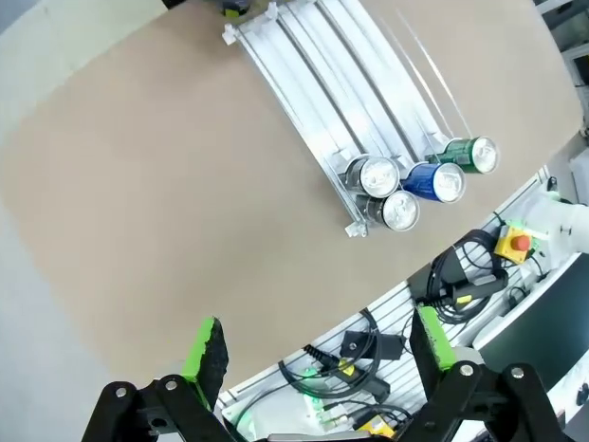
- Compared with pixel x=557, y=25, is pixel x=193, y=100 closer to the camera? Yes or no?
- Yes
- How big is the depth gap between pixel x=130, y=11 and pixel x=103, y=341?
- 71.5 centimetres
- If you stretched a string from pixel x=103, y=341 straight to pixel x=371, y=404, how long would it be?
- 61.3 centimetres
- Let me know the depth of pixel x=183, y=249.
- 50.9 centimetres
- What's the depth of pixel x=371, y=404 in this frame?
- 73.6 centimetres
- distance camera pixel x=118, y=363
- 51.2 centimetres
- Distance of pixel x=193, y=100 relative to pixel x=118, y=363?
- 46.3 centimetres
